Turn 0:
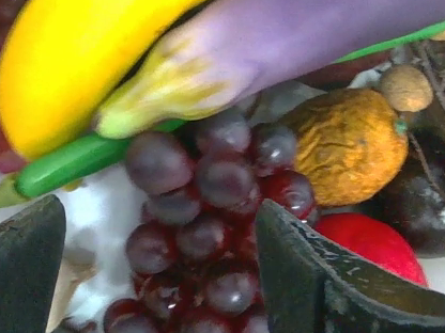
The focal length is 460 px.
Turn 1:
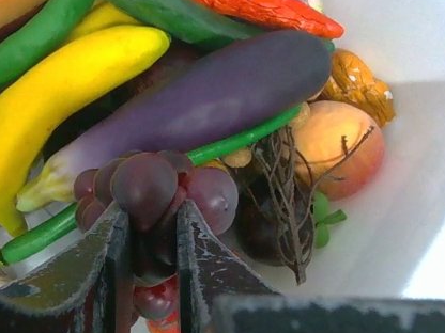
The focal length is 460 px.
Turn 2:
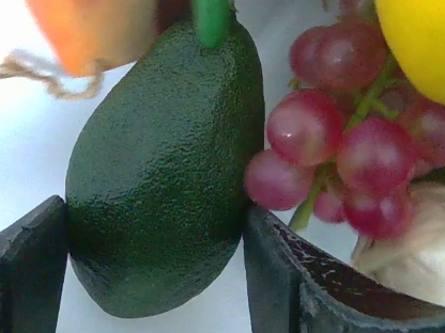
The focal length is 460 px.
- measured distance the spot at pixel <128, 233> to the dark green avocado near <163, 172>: 1.9cm
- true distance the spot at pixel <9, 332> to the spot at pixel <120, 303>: 5.2cm
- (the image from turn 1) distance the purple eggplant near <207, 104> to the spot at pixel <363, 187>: 15.1cm
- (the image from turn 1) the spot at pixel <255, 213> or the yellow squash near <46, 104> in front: The yellow squash near <46, 104>
